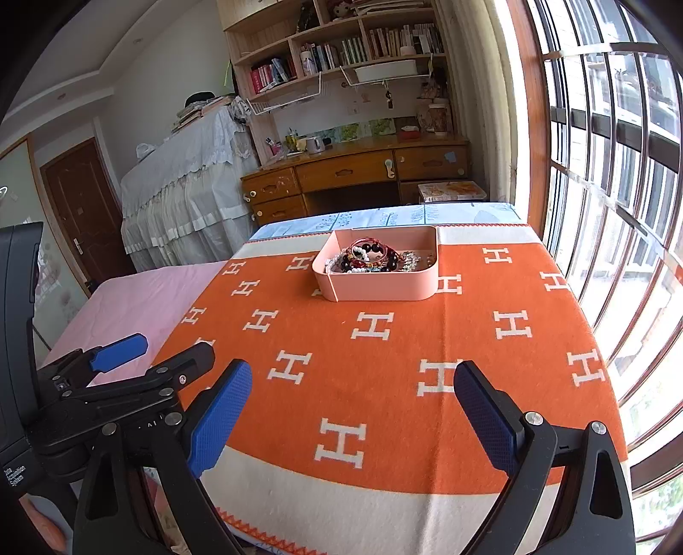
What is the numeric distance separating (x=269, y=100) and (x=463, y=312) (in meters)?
1.762

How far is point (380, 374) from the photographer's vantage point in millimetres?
264

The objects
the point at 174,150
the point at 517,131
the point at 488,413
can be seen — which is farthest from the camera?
the point at 174,150

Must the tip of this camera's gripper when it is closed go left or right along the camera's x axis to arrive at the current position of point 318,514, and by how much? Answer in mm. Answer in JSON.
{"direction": "left", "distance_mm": 30}

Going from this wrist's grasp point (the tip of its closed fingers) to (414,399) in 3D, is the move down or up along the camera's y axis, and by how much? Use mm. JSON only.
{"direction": "down", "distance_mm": 65}

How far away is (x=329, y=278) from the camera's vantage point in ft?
1.136

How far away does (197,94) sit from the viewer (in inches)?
45.71

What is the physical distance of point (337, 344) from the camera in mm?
309

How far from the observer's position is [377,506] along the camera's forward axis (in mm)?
160

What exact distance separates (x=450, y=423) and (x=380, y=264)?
0.238 m

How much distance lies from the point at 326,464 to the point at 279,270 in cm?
36.1

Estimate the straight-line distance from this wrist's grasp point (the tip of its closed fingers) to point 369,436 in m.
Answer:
0.127

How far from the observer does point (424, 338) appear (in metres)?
0.286

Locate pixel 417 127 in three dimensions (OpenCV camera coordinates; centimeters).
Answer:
(37.6, -96.4, 126.9)

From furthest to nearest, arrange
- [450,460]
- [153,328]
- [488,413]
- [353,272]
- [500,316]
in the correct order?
[153,328] → [353,272] → [500,316] → [450,460] → [488,413]

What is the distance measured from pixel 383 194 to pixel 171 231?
1.398 m

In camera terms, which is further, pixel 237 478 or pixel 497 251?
pixel 497 251

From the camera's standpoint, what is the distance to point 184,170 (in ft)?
4.219

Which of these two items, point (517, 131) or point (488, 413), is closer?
point (488, 413)

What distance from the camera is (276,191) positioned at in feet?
4.190

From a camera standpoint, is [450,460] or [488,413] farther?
[450,460]

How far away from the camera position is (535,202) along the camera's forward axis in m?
0.751

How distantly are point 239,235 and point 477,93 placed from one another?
56.09 inches

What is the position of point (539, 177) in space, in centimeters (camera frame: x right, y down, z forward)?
(66.9, -41.4, 68.9)

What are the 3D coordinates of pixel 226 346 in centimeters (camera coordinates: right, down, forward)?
(-18.6, 7.8, 34.7)

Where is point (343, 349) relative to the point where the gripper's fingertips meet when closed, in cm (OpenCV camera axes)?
(-1.2, 2.9, 17.1)

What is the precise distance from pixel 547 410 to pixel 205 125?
1.871 m
